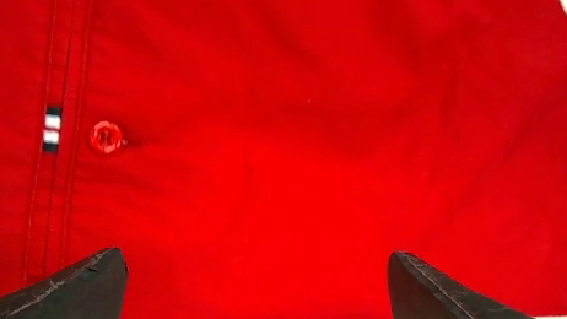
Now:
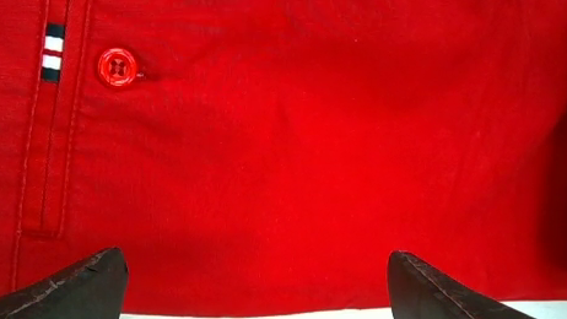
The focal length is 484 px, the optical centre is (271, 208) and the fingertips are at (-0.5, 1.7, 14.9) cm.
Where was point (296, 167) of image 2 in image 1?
[267, 209]
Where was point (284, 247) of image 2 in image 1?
[263, 279]
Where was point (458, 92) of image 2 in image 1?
[409, 137]
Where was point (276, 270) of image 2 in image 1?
[258, 300]
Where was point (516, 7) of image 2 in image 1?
[451, 63]
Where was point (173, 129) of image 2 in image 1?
[155, 184]
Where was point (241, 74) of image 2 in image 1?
[212, 135]
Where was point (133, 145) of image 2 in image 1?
[121, 200]
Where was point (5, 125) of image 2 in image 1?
[12, 190]
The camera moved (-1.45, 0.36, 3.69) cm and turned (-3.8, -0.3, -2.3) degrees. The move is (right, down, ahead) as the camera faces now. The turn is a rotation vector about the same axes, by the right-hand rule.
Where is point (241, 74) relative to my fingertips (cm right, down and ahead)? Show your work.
Match in image 1: (212, 135)
Lens distortion: small
Without the rotation = (212, 135) rotated by (3.8, 0.3, 2.3) degrees = (218, 100)
Parallax in y = 100 - 74 = 26 px
Pixels from centre = 100 - 208 = -108 px
Depth = (focal length * move down - pixels from centre * move ahead) / parallax = (484 * 0.36 - (-108) * 3.69) / 26 = (174.24 - (-398.52)) / 26 = 572.76 / 26 = 22.0 cm
Right of the camera = (x - centre x) * depth / focal length = (241 - 271) * 22.0 / 484 = -1.4 cm
Down from the camera = (y - centre y) * depth / focal length = (74 - 208) * 22.0 / 484 = -6.1 cm
From the fingertips = (right, down, depth) - fingertips = (-1.4, -6.1, 22.0) - (-0.5, 1.7, 14.9) = (-0.9, -7.8, 7.1) cm
Between the fingers? no
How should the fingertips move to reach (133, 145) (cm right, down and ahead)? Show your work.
Match in image 1: (121, 200)
Lens distortion: small
Without the rotation = (121, 200) rotated by (3.8, 0.3, 2.3) degrees = (124, 162)
Parallax in y = 162 - 145 = 17 px
Pixels from centre = 162 - 208 = -46 px
Depth = (focal length * move down - pixels from centre * move ahead) / parallax = (484 * 0.36 - (-46) * 3.69) / 17 = (174.24 - (-169.74)) / 17 = 343.98 / 17 = 20.2 cm
Right of the camera = (x - centre x) * depth / focal length = (133 - 271) * 20.2 / 484 = -5.8 cm
Down from the camera = (y - centre y) * depth / focal length = (145 - 208) * 20.2 / 484 = -2.6 cm
From the fingertips = (right, down, depth) - fingertips = (-5.8, -2.6, 20.2) - (-0.5, 1.7, 14.9) = (-5.3, -4.3, 5.3) cm
Between the fingers? no
